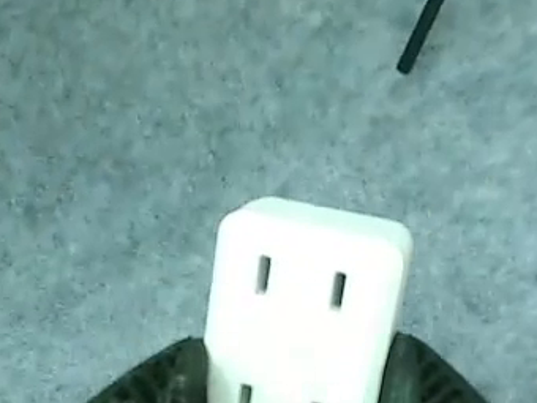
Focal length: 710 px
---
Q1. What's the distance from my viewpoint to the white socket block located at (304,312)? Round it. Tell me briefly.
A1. About 0.12 m from the camera.

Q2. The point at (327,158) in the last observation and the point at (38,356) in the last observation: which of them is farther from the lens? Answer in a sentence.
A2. The point at (38,356) in the last observation is deeper.

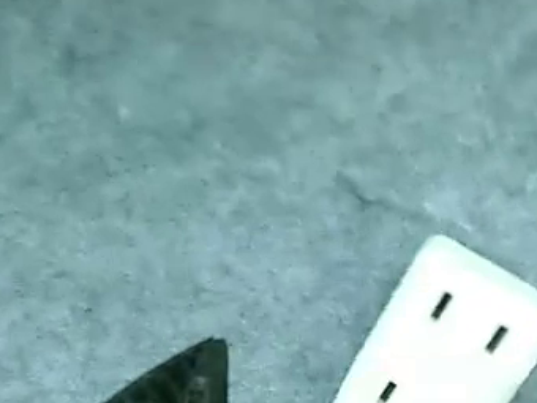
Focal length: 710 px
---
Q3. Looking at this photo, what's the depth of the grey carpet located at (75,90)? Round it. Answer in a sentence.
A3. The grey carpet located at (75,90) sits about 0.16 m away.

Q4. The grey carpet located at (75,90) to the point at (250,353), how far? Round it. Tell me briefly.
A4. 0.07 m

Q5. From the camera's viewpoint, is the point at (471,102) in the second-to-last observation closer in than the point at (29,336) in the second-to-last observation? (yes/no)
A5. yes

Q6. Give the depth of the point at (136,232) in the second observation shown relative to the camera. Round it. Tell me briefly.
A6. 0.16 m from the camera.

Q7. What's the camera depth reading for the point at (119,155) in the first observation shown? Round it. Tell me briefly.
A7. Maybe 0.20 m.

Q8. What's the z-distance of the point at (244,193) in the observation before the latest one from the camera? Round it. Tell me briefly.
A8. 0.19 m, roughly.

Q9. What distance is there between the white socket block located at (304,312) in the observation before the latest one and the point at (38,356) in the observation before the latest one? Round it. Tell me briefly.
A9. About 0.13 m.

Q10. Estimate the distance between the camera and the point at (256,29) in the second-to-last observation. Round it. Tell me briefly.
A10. Looks like 0.18 m.

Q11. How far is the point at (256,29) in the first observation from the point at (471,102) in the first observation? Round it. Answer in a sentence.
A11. I get 0.06 m.

